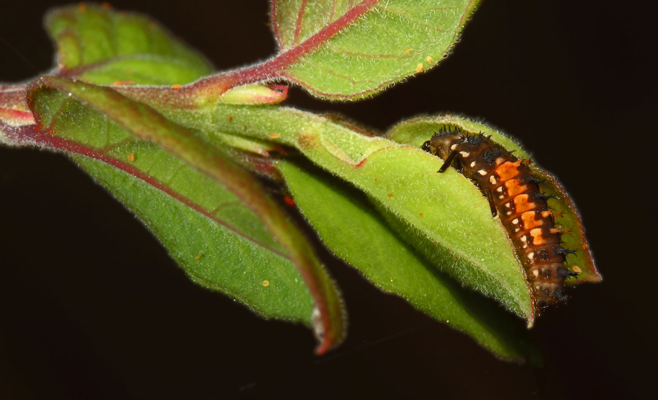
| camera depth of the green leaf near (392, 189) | 0.03 meters |
